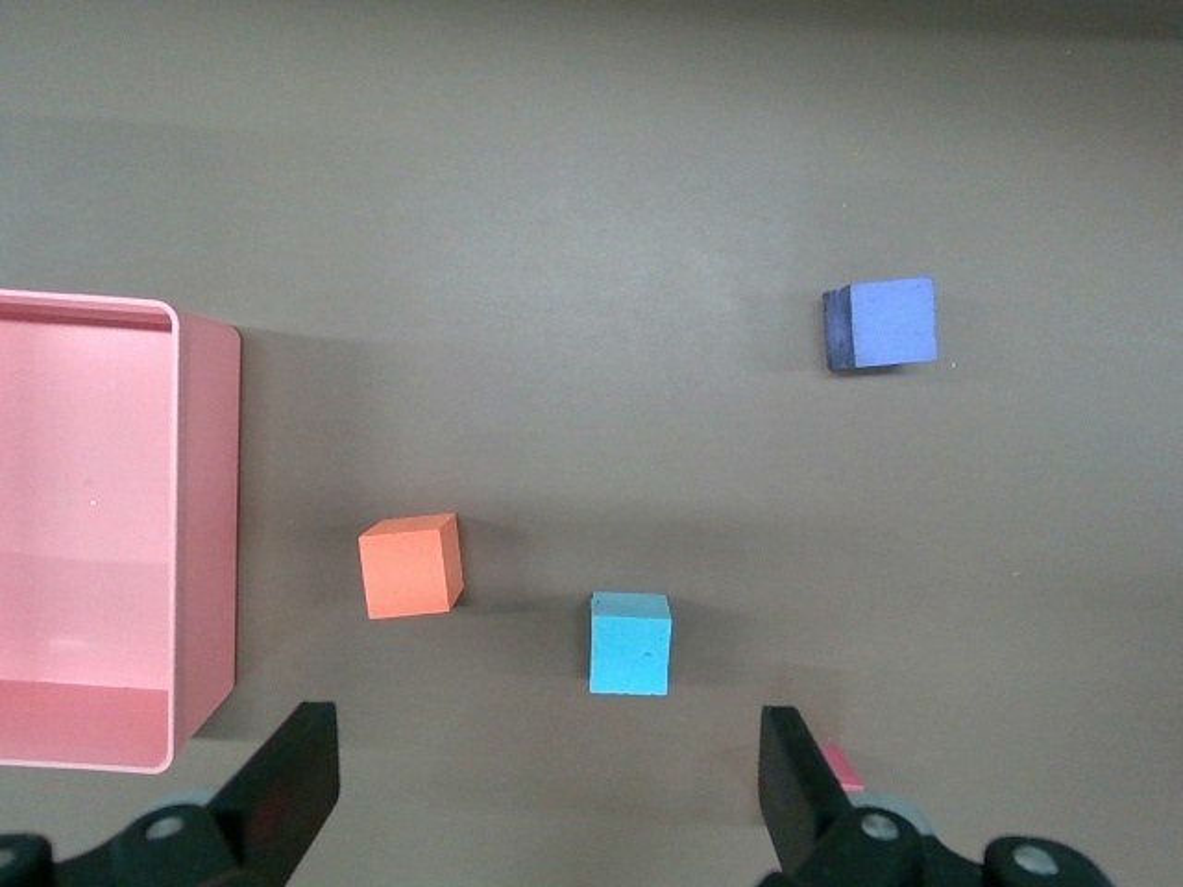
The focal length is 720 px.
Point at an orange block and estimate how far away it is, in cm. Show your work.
Position in the image: (413, 562)
Opposite edges: (362, 571), (462, 561)
Apparent span = √((462 − 362)² + (571 − 561)²) = 100 px
Real span ≈ 7.4 cm
Distance from the camera = focal length × real span ÷ apparent span = 720 × 7.4 ÷ 100 = 53.3 cm
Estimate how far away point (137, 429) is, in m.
0.562
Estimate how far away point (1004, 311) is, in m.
0.558
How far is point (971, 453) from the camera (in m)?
0.570
